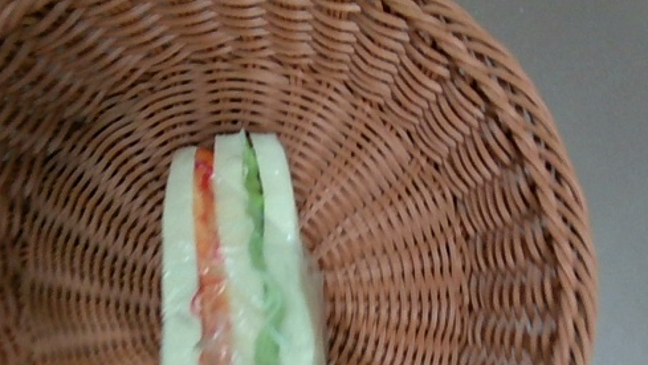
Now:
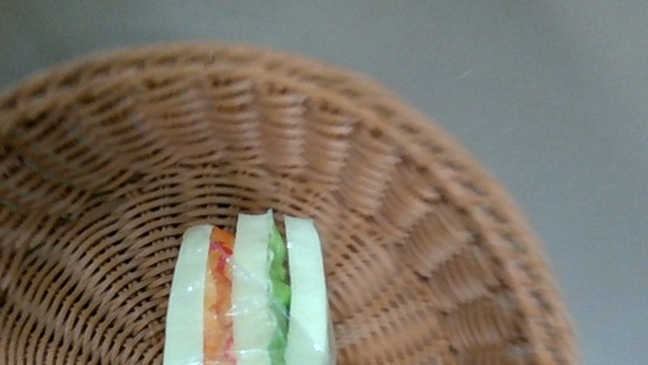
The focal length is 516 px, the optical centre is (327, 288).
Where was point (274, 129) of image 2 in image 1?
[283, 13]
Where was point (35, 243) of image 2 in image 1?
[52, 149]
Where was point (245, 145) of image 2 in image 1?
[254, 34]
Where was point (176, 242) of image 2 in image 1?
[191, 140]
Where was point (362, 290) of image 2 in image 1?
[376, 180]
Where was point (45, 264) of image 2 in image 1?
[65, 170]
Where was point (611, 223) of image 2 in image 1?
[621, 104]
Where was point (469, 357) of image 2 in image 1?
[481, 241]
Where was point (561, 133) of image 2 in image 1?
[571, 12]
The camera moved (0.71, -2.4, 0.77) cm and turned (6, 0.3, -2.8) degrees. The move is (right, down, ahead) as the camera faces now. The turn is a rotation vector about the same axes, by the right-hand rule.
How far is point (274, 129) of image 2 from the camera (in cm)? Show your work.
In image 1: (283, 13)
Lens distortion: small
Corrected for the turn = (283, 13) rotated by (-6, -0.3, 2.8) degrees = (294, 77)
Parallax in y = 77 − 129 = -52 px
Pixels from centre = 77 − 288 = -211 px
Depth = (focal length × move down − pixels from centre × move ahead) ÷ parallax = (516 × (-2.4) − (-211) × 0.77) ÷ (-52) = (-1238.4 − (-162.47)) ÷ (-52) = -1075.93 ÷ (-52) = 20.7 cm
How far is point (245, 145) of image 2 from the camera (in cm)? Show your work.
In image 1: (254, 34)
Lens distortion: small
Corrected for the turn = (254, 34) rotated by (-6, -0.3, 2.8) degrees = (265, 95)
Parallax in y = 95 − 145 = -50 px
Pixels from centre = 95 − 288 = -193 px
Depth = (focal length × move down − pixels from centre × move ahead) ÷ parallax = (516 × (-2.4) − (-193) × 0.77) ÷ (-50) = (-1238.4 − (-148.61)) ÷ (-50) = -1089.79 ÷ (-50) = 21.8 cm
